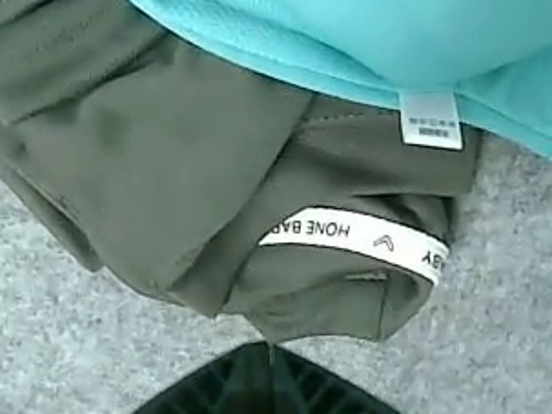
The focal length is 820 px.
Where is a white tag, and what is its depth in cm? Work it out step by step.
Pixel: (317, 227)
Edges: (280, 222), (444, 258)
Apparent size = √((444 - 280)² + (258 - 222)²) = 168 px
Physical size ≈ 4.3 cm
Distance from the camera = focal length × physical size / apparent size = 820 × 4.3 / 168 = 21.0 cm
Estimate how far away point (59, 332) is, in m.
0.24
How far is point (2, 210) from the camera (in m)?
0.23
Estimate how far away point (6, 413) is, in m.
0.25
